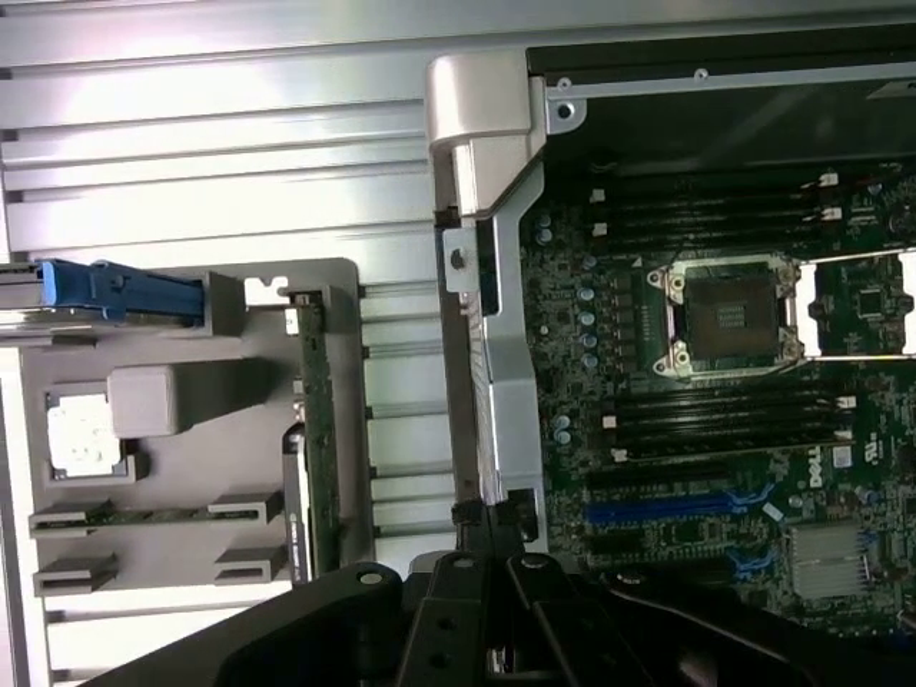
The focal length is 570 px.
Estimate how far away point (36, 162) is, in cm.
36.8
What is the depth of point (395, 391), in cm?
37.1
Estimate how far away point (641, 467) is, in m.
0.35
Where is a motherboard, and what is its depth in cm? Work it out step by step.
Position in the image: (720, 328)
Edge pixels: (718, 173), (718, 584)
Size in the image = 584 - 173 = 411 px
Actual size ~ 26.0 cm
Depth = focal length * actual size / size in the image = 570 * 26.0 / 411 = 36.1 cm
